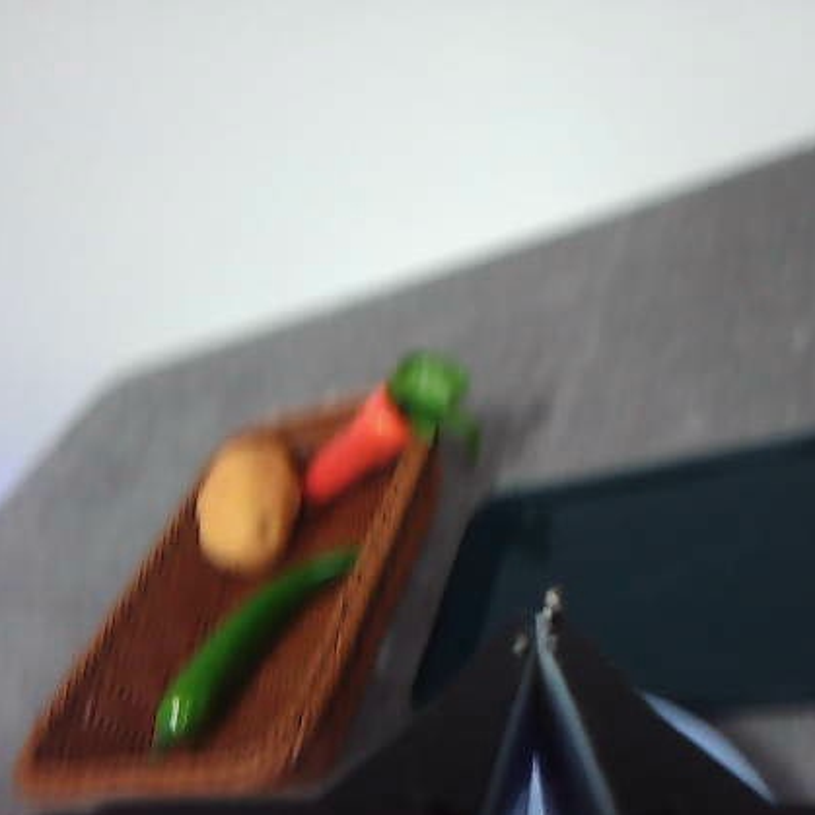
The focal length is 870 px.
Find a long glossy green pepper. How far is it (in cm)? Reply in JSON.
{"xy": [230, 656], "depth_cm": 48.0}
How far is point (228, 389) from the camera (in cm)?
87.2
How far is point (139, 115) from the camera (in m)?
0.808
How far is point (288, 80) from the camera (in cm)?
75.6
